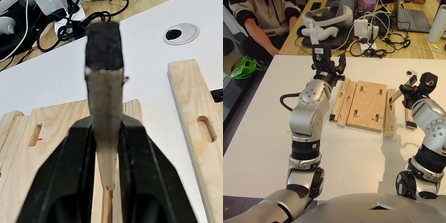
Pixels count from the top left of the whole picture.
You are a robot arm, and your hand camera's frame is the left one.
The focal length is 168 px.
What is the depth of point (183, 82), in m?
0.214
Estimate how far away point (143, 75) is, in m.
0.274
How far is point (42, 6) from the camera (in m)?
0.502
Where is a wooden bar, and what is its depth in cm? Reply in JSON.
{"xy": [103, 76], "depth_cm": 5.4}
